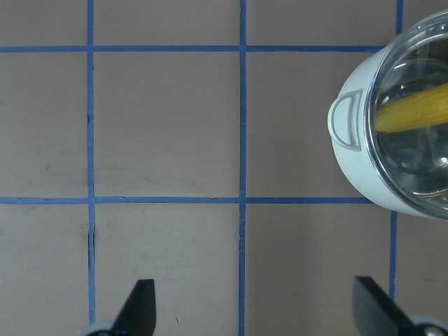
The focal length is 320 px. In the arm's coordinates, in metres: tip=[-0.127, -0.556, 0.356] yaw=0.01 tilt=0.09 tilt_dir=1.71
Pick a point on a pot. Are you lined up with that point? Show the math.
Pot: pixel (363, 175)
Spot straight below the gripper: (236, 202)
Gap right in the picture: about 0.156 m
Gap up in the picture: about 0.045 m
Picture right, in the arm's axes = (cos(yaw), sin(yaw)) = (cos(0.01), sin(0.01)) = (1.000, 0.010)
Picture up, in the arm's axes = (-sin(yaw), cos(yaw)) = (-0.010, 1.000)
Move = gap right * picture right + gap up * picture up = 0.156 * (1.000, 0.010) + 0.045 * (-0.010, 1.000) = (0.156, 0.047) m
New position = tip + move = (-0.127, -0.556) + (0.156, 0.047) = (0.029, -0.509) m
Length of the move = sqrt(0.156^2 + 0.047^2) = 0.163 m
Lined up (within 0.02 m)? 0.163 >= 0.02, so no
